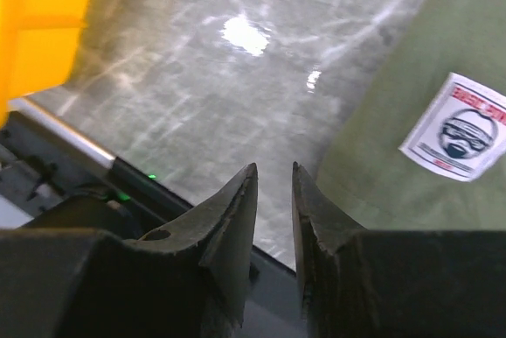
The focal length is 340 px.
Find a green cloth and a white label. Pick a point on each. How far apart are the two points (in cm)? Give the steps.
Green cloth: pixel (485, 27), depth: about 14.6 cm
White label: pixel (469, 124), depth: about 14.8 cm
Offset in the image plane: about 4.2 cm
Depth offset = 14.8 - 14.6 = 0.2 cm
Distance = sqrt(offset in the image plane^2 + depth offset^2) = sqrt(4.2^2 + 0.2^2) = 4.2 cm
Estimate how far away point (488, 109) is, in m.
0.145
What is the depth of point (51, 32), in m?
0.171
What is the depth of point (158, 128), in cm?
20.8
